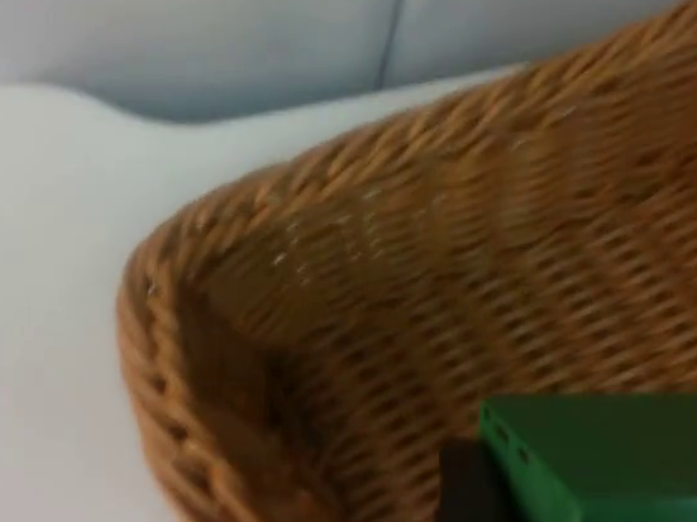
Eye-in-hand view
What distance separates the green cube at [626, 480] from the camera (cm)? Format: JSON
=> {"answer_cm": 7.9}
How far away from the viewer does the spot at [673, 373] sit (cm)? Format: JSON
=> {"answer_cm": 23.1}
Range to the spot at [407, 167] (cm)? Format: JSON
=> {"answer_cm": 19.4}
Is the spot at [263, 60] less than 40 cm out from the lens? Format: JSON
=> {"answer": true}
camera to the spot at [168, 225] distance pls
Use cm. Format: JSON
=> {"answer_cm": 17.6}
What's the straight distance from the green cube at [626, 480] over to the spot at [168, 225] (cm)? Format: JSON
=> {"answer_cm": 12.3}
